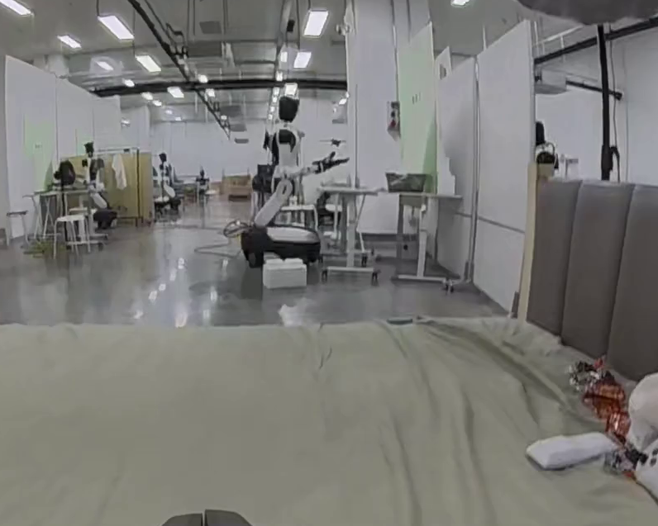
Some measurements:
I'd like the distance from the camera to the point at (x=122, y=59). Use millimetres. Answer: About 6684mm.
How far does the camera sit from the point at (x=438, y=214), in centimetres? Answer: About 436.2cm from the camera.
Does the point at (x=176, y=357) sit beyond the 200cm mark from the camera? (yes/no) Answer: No.
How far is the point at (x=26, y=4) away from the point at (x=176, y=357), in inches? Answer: 299.9in
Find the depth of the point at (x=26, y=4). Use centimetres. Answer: It's about 553.6cm away.
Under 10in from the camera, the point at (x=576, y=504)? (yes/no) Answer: No.
